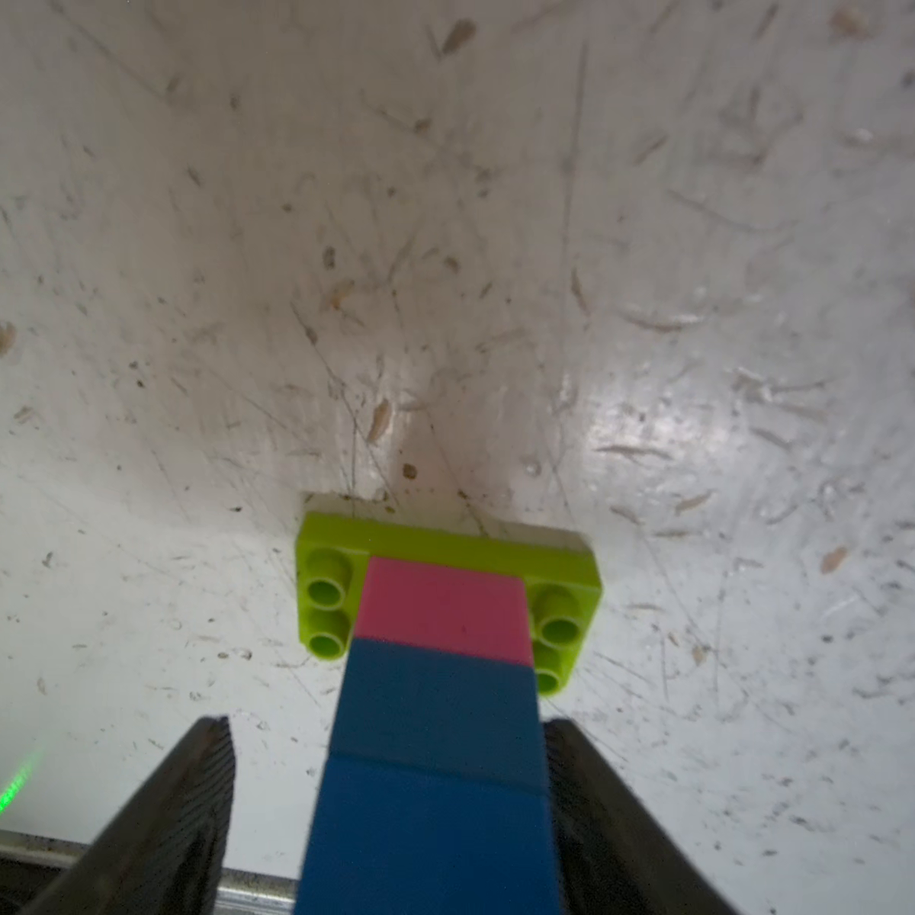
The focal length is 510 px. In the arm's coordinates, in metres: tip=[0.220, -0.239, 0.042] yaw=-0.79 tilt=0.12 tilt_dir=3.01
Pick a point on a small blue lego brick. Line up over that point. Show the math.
Small blue lego brick: at (425, 843)
Where the gripper would land: (399, 603)
Gap right in the picture ≈ 0.007 m
Gap up in the picture ≈ 0.018 m, after correcting for the viewing angle (in raw pixels, the point is below the landing spot)
Picture right, in the arm's axes = (cos(yaw), sin(yaw)) = (cos(-0.79), sin(-0.79)) = (0.704, -0.710)
Picture up, in the arm's axes = (-sin(yaw), cos(yaw)) = (0.710, 0.704)
Move = gap right × picture right + gap up × picture up = 0.007 × (0.704, -0.710) + 0.018 × (0.710, 0.704) = (0.018, 0.008) m
Goal = tip + move = (0.220, -0.239) + (0.018, 0.008) = (0.238, -0.231) m
Length of the move = √(0.018² + 0.008²) = 0.01970 m
Lined up before the move (within 0.02 m)? 0.01970 < 0.02, so yes
